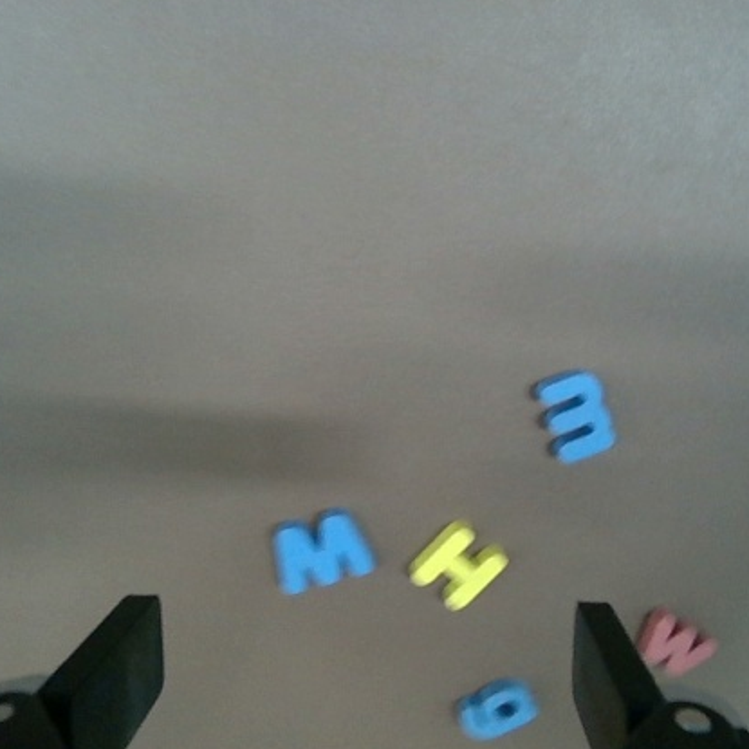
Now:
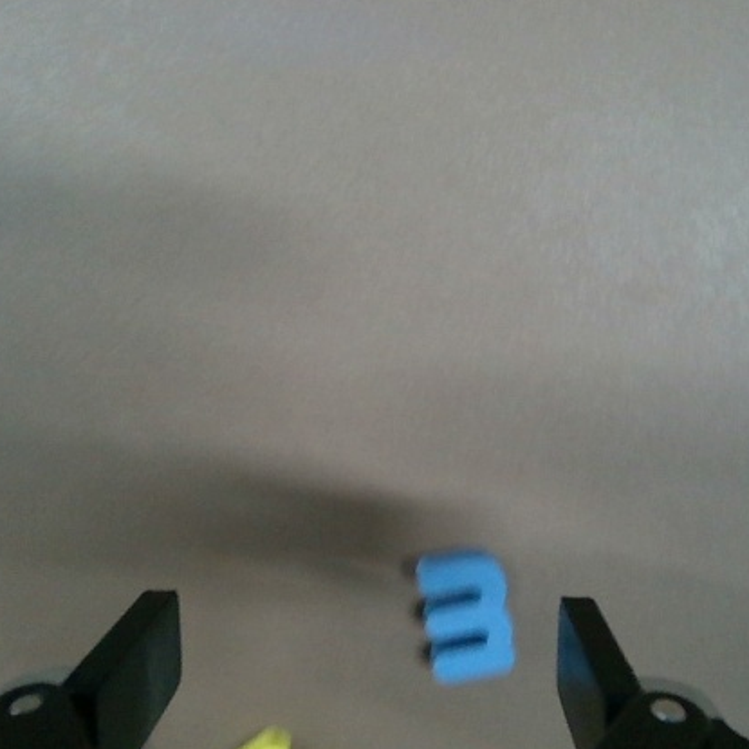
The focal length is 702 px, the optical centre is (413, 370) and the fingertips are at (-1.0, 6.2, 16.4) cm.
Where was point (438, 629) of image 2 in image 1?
[559, 427]
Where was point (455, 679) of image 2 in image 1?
[575, 459]
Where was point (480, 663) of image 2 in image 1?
[591, 446]
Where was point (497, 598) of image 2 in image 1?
[597, 399]
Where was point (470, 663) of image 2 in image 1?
[584, 447]
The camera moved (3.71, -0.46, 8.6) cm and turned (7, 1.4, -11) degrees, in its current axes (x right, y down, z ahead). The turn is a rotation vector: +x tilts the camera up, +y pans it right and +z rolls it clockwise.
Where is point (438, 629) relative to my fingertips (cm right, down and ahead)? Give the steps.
Same point in image 1: (559, 427)
Lens distortion: small
Without the rotation = (559, 427) rotated by (-7, -1.4, 11) degrees = (522, 539)
Shift in y = 539 - 629 = -90 px
Pixels from centre = 539 - 370 = 169 px
Depth = (focal length * move down - pixels from centre * move ahead) / shift = (702 * (-0.46) - 169 * 8.6) / (-90) = (-322.92 - 1453.4) / (-90) = -1776.32 / (-90) = 19.7 cm
Right of the camera = (x - centre x) * depth / focal length = (438 - 413) * 19.7 / 702 = 0.7 cm
Down from the camera = (y - centre y) * depth / focal length = (629 - 370) * 19.7 / 702 = 7.3 cm
From the fingertips = (right, down, depth) - fingertips = (0.7, 7.3, 19.7) - (-1.0, 6.2, 16.4) = (1.7, 1.1, 3.3) cm
Between the fingers? no
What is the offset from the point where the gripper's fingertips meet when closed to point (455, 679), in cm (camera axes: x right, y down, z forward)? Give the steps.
Same point in image 1: (575, 459)
Lens distortion: small
Without the rotation = (575, 459) rotated by (-7, -1.4, 11) degrees = (532, 575)
Shift in y = 575 - 679 = -104 px
Pixels from centre = 575 - 370 = 205 px
Depth = (focal length * move down - pixels from centre * move ahead) / shift = (702 * (-0.46) - 205 * 8.6) / (-104) = (-322.92 - 1763) / (-104) = -2085.92 / (-104) = 20.1 cm
Right of the camera = (x - centre x) * depth / focal length = (455 - 413) * 20.1 / 702 = 1.2 cm
Down from the camera = (y - centre y) * depth / focal length = (679 - 370) * 20.1 / 702 = 8.8 cm
From the fingertips = (right, down, depth) - fingertips = (1.2, 8.8, 20.1) - (-1.0, 6.2, 16.4) = (2.2, 2.6, 3.7) cm
Between the fingers? no
